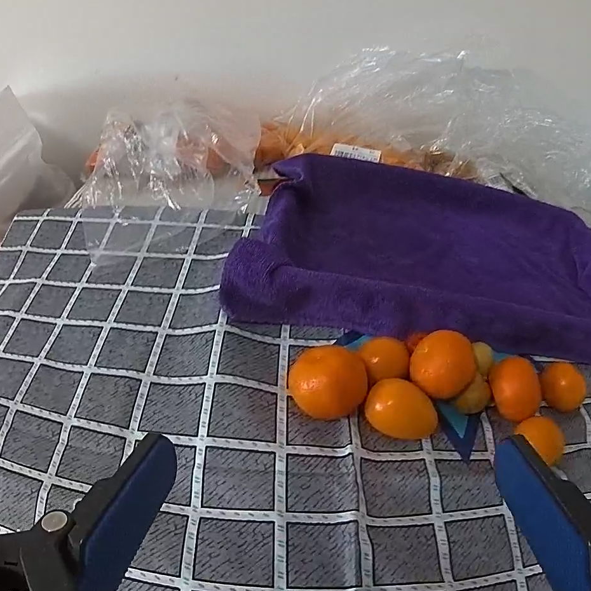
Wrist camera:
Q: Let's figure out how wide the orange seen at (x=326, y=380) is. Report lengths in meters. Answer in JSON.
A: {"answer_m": 0.043}
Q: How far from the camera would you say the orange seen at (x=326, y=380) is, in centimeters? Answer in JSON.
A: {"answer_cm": 20.0}
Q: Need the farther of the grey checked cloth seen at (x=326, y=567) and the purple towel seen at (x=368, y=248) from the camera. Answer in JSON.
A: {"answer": "purple towel"}
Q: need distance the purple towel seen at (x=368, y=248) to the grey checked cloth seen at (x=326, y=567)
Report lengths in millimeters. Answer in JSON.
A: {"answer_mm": 248}
